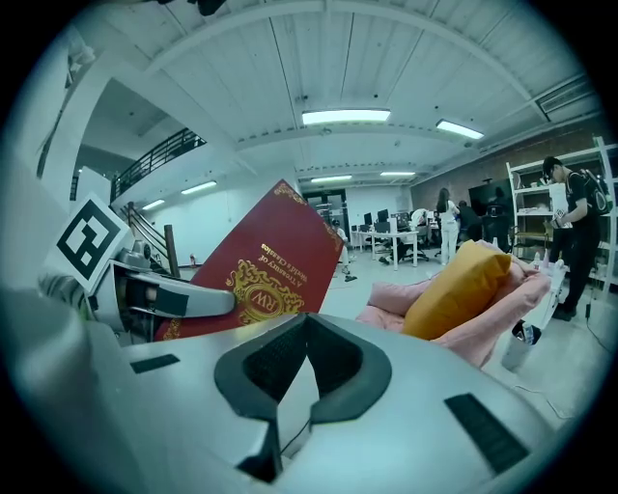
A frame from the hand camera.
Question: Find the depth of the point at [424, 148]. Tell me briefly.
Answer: Approximately 275 centimeters.

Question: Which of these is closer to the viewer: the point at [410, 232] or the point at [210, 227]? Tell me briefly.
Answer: Looks like the point at [410, 232].

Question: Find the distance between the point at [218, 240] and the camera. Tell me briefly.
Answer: Roughly 382 centimeters.

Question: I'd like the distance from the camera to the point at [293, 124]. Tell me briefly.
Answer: Somewhere near 214 centimeters.

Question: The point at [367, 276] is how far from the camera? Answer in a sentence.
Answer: I'd say 263 centimeters.

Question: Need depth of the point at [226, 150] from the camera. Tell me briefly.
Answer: 230 centimeters from the camera.

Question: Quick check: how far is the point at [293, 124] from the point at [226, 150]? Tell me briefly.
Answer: About 135 centimeters.

